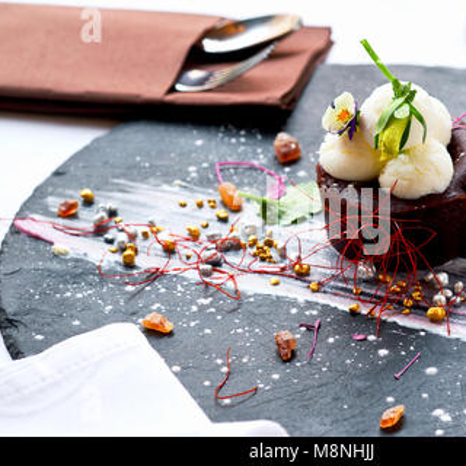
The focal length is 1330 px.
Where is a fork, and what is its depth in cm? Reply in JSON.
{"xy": [219, 74], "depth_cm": 70.1}
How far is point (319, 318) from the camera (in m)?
0.56
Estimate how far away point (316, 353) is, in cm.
54.1
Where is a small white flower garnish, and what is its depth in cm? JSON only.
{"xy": [341, 115], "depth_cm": 56.0}
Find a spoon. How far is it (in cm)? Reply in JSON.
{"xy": [248, 32], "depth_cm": 72.7}
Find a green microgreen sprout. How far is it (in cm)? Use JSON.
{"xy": [395, 112], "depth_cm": 54.4}
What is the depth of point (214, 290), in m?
0.58
